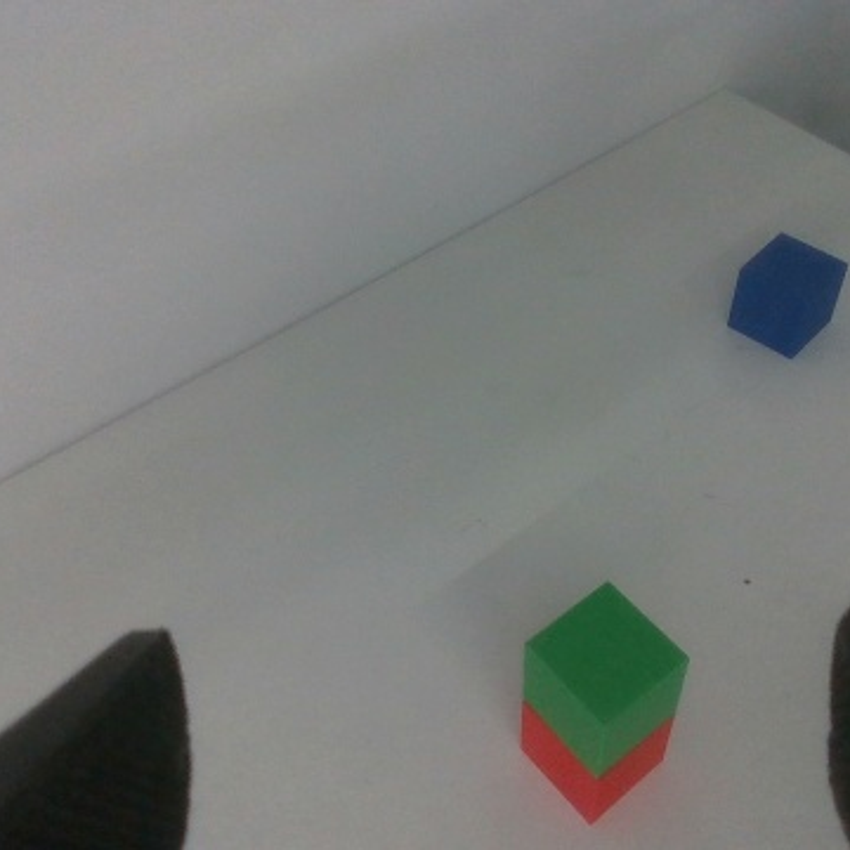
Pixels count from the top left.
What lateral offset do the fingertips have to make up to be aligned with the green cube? Right 0.046 m
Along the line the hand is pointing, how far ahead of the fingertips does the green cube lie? ~0.269 m
